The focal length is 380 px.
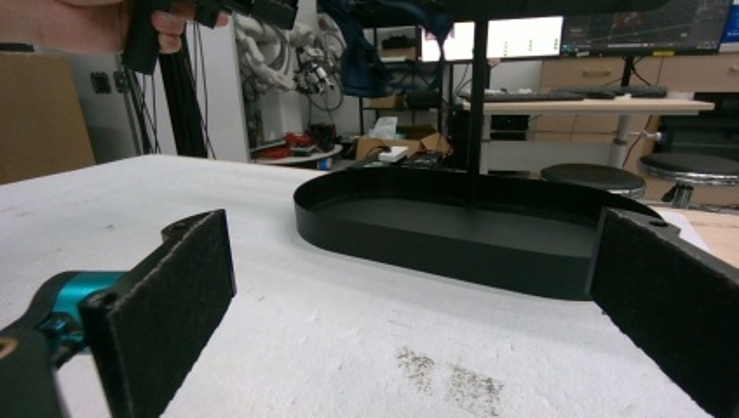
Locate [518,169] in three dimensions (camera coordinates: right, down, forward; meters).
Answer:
(0.737, -0.197, 1.847)

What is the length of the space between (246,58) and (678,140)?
2.358 meters

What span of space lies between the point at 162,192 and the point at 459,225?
359 mm

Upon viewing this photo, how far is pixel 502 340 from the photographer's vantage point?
18.9cm

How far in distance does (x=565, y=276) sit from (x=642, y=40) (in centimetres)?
164.6

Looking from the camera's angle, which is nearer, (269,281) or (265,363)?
(265,363)

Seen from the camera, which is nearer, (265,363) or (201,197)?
(265,363)

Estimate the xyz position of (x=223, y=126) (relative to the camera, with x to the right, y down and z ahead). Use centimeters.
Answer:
(-78.3, -45.6, 205.3)

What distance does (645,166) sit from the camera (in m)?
1.237

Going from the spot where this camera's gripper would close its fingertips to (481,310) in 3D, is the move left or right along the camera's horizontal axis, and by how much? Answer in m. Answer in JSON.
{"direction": "right", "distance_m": 0.055}

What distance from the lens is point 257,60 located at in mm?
2306

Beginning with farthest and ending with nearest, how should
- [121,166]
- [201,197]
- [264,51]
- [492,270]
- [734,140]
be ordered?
[264,51] > [734,140] > [121,166] > [201,197] > [492,270]

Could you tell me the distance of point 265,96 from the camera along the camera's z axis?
8.241 ft

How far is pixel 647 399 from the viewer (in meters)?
0.152

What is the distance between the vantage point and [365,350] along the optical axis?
0.186 m

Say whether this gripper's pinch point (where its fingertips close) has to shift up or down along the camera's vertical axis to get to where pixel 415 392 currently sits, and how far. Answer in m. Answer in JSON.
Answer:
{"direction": "down", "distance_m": 0.070}

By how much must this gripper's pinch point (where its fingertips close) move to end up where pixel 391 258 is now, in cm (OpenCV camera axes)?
(0.7, 2.6, 15.5)

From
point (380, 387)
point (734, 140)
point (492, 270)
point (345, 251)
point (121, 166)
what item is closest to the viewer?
point (380, 387)

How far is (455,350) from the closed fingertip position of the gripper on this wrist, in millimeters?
99

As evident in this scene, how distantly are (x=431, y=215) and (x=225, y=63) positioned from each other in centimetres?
196.4

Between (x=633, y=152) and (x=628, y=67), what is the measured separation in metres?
0.616

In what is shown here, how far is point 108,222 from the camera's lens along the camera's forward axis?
0.371 meters

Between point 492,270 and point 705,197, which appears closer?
point 492,270

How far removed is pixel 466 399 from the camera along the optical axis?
0.156 m

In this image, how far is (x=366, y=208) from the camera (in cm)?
38.8

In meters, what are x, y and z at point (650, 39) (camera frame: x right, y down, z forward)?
(1.054, -0.637, 1.397)

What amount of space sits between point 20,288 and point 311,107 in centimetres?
299.6
